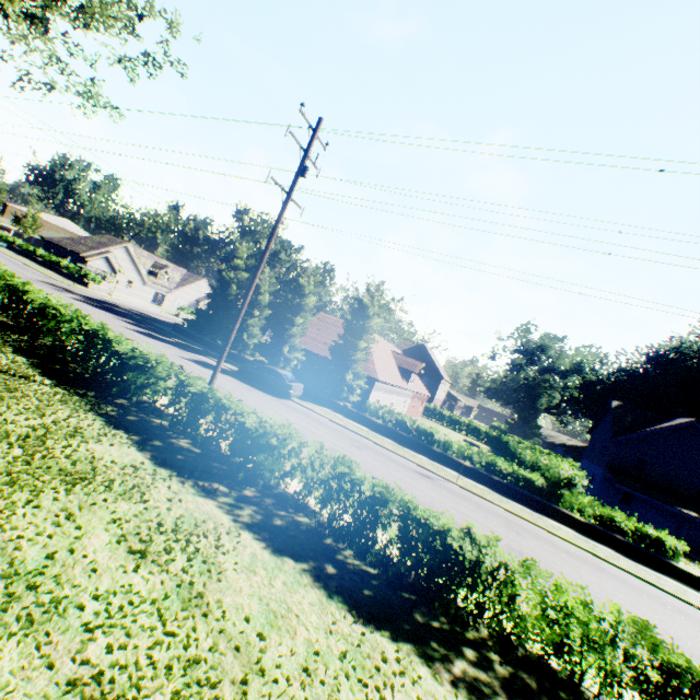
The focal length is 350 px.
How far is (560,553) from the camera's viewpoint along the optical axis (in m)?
14.7

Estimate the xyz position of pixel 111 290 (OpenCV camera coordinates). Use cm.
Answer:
(-2970, -741, 4350)

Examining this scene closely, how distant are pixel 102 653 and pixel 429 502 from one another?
12.3 metres

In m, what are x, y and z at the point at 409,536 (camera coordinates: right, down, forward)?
(1.28, 4.00, 7.52)

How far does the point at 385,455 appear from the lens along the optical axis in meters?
19.5

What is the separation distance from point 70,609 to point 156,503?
2.83 metres

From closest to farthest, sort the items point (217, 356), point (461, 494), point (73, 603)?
point (73, 603) < point (461, 494) < point (217, 356)

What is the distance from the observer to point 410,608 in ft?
23.6

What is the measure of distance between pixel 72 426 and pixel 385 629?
28.7 ft

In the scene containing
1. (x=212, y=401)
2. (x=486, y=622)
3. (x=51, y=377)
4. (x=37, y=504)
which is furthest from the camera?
(x=51, y=377)

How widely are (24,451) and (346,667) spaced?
736 cm

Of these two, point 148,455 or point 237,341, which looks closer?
point 148,455

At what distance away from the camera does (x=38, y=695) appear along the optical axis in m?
3.52

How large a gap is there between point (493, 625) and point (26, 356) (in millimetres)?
16202

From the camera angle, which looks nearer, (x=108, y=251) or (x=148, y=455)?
(x=148, y=455)

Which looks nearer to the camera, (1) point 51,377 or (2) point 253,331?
(1) point 51,377

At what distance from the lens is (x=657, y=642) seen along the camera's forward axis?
19.4 ft

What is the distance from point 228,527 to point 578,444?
3002 inches

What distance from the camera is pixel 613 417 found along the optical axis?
125 ft

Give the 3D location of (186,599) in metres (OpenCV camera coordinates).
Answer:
(-2.44, 3.73, 5.23)

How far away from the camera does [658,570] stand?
18141mm

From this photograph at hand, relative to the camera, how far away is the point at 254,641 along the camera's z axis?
5055 mm

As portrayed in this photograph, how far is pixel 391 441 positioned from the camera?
2364 cm
